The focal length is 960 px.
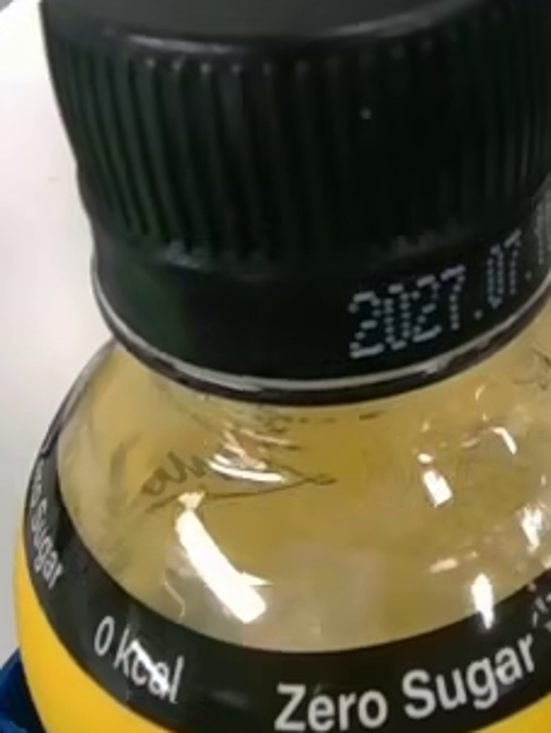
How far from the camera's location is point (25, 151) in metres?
0.871

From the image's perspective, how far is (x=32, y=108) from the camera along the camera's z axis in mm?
887

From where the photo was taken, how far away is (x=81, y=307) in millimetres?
777

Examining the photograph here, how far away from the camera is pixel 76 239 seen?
80.7 cm
